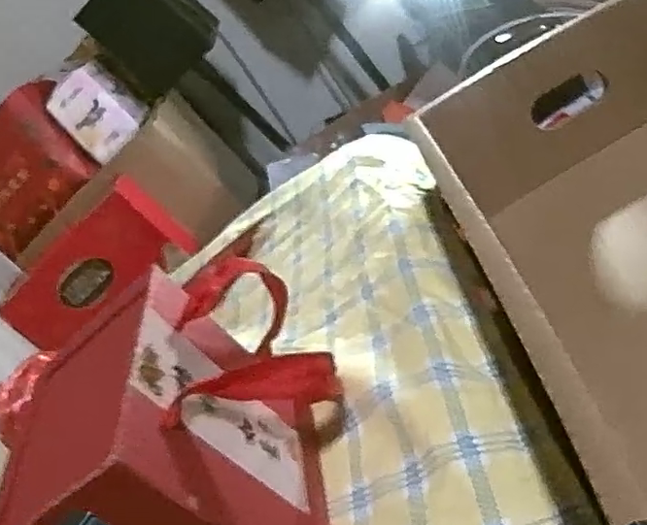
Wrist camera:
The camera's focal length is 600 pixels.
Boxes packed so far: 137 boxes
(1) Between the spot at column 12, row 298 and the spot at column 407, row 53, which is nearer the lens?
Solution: That's the spot at column 12, row 298.
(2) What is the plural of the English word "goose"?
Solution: Geese
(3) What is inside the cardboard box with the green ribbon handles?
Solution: The ribbon handles are red, and they're on the red gift container.
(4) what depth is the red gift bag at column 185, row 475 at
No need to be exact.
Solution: Looks like 19cm.
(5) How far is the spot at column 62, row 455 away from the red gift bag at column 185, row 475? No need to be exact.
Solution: Roughly 5cm.
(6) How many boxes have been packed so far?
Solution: 137 boxes
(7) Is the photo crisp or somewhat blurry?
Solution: Somewhat blurry
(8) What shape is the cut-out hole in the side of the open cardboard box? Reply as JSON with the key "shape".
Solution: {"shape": "rounded oblong"}
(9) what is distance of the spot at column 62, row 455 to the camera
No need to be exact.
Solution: I'd estimate 19cm.
